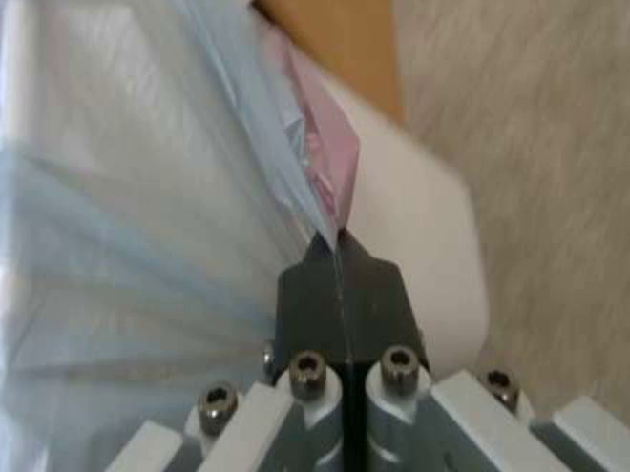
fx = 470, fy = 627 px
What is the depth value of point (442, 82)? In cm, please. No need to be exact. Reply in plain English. Point (442, 82) appears at a camera distance of 61 cm.
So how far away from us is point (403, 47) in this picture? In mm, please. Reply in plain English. The estimated depth of point (403, 47) from the camera is 663 mm.
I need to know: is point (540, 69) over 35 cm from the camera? yes
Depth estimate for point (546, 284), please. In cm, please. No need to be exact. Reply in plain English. The estimated depth of point (546, 284) from the camera is 46 cm.
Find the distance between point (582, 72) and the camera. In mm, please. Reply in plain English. Point (582, 72) appears at a camera distance of 511 mm.
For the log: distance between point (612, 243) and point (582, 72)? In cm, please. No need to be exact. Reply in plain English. The distance from point (612, 243) to point (582, 72) is 16 cm.
